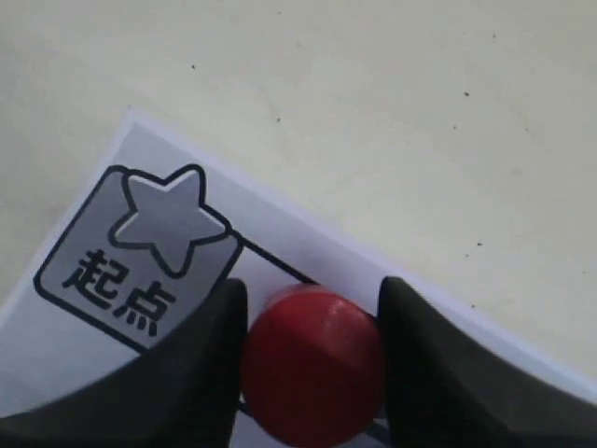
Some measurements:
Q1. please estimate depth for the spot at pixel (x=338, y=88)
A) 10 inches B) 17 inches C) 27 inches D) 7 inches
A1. D

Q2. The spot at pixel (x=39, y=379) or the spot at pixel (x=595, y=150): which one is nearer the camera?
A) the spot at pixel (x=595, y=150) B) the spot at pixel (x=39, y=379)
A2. B

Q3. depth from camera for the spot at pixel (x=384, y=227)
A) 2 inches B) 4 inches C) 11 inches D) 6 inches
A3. D

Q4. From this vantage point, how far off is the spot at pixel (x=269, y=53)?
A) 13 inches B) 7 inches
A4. B

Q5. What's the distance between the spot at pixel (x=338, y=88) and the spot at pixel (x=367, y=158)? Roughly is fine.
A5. 1 inch

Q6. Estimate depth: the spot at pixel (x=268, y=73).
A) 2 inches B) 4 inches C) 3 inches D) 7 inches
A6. D

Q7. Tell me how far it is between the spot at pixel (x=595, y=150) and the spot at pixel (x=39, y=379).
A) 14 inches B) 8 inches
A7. B

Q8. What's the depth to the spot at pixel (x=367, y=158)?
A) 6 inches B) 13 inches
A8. A

